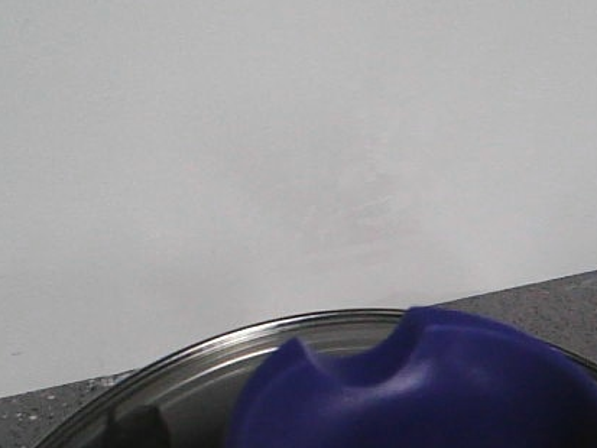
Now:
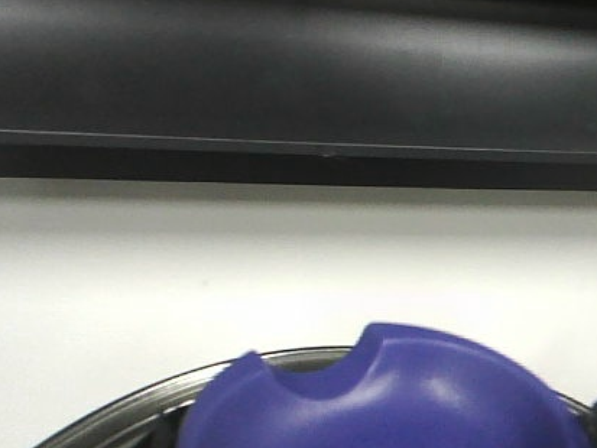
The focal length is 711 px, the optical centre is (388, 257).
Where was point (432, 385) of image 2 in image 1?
moved
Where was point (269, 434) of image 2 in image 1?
moved
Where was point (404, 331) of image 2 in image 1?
moved
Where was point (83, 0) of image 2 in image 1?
out of view
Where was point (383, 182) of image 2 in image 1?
out of view
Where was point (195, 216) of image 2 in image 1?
out of view
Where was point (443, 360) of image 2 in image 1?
moved
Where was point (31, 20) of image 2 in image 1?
out of view
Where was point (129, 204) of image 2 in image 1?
out of view
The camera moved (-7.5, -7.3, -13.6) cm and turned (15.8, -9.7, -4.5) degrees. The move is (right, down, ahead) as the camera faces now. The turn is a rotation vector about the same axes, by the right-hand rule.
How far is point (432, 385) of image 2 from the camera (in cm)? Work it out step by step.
Same point in image 1: it moved, so can't triangulate
Depth by eye ≈ 12.6 cm
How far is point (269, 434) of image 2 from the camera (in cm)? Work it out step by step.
Same point in image 1: it moved, so can't triangulate
Depth by eye ≈ 11.5 cm
